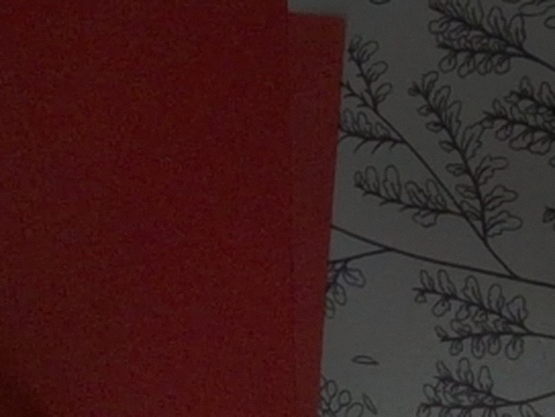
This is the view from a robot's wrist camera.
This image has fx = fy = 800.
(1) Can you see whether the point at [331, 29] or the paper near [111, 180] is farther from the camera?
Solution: The paper near [111, 180]
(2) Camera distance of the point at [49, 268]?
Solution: About 16.6 centimetres
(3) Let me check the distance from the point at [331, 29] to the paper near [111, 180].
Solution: About 5.4 centimetres
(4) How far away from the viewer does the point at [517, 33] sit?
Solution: About 11.0 centimetres
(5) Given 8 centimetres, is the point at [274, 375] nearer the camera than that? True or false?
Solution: False
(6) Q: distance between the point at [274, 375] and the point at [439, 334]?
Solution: About 3.6 centimetres
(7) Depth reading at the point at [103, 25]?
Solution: About 14.7 centimetres
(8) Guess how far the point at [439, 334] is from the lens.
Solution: About 12.8 centimetres
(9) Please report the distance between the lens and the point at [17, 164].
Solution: About 16.3 centimetres
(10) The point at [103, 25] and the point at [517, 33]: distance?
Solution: About 7.6 centimetres
